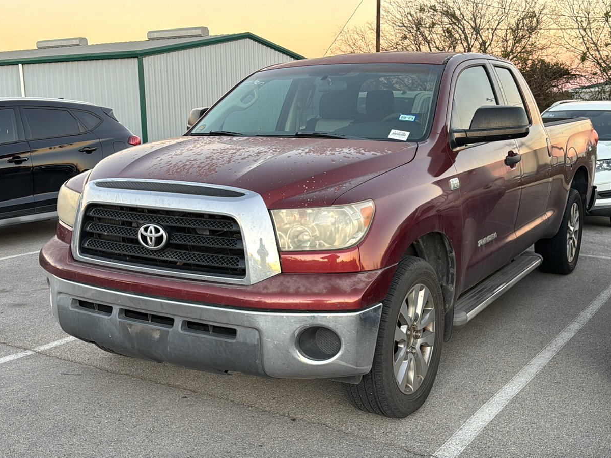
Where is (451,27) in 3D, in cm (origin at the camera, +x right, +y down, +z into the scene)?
(767, -1057, 3659)

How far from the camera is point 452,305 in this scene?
403cm

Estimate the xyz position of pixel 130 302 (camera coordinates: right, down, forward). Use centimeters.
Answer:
(-82, 35, 331)

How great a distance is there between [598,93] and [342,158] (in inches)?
1217

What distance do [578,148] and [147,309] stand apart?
470 centimetres

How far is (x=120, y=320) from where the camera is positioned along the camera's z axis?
3.36 meters

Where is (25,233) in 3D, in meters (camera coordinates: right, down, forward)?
(-3.68, 0.06, 9.26)

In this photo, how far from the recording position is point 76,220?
362 centimetres

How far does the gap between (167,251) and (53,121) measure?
243 inches

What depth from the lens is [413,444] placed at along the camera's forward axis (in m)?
3.32

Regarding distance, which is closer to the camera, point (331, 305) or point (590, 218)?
point (331, 305)

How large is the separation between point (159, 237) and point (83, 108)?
6558 mm

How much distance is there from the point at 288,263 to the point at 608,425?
184 centimetres

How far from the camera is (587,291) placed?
20.2 feet

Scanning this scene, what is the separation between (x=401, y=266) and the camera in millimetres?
3404

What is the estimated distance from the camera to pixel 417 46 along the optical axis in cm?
3727

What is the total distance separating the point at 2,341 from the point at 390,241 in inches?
117

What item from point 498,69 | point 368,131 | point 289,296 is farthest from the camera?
point 498,69

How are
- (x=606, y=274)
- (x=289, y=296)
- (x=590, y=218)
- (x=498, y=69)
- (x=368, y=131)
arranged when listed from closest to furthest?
(x=289, y=296) → (x=368, y=131) → (x=498, y=69) → (x=606, y=274) → (x=590, y=218)

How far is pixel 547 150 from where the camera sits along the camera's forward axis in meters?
5.62

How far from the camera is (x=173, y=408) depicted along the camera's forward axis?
12.2ft

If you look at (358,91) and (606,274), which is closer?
(358,91)
